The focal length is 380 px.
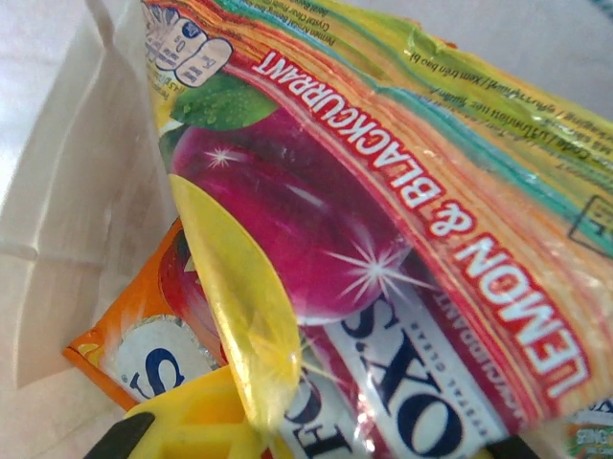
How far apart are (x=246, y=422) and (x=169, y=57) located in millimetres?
83

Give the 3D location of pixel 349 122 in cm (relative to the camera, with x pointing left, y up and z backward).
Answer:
(-0.9, 2.1, -7.5)

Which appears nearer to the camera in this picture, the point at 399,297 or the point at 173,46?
the point at 399,297

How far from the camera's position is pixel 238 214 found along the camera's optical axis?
7.0 centimetres

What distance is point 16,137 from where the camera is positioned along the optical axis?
36.9 centimetres

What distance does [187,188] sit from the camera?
0.08m

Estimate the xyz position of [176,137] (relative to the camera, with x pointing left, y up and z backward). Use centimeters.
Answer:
(2.7, 2.0, -8.2)

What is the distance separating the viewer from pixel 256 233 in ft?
0.22

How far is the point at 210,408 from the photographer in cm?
6.7

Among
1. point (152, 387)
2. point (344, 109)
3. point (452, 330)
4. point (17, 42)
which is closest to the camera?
point (452, 330)

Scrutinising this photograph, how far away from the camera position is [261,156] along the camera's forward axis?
74 millimetres

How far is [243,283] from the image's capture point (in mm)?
65

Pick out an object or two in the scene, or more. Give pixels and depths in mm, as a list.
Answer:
- lemon-and-blackcurrant packet (383, 220): 63 mm

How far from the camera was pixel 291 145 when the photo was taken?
0.07m

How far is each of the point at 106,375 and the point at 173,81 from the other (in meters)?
0.09

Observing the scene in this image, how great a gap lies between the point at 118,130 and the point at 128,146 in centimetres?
1.4

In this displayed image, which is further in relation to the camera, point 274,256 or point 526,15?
point 526,15

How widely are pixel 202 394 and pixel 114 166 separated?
0.869 ft
